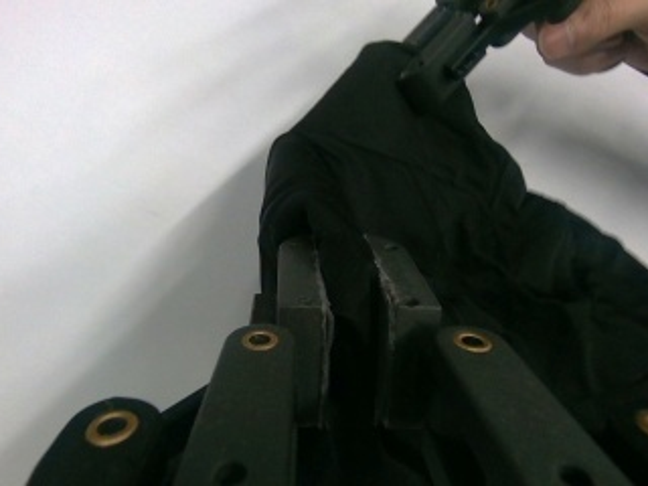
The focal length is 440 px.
the cloth @ (438, 233) distance from viewpoint: 19 cm
Euclidean distance the spot at pixel (13, 373) to the cloth @ (438, 233): 17 cm
camera range gap the spot at pixel (644, 223) over the spot at pixel (262, 187): 7 cm
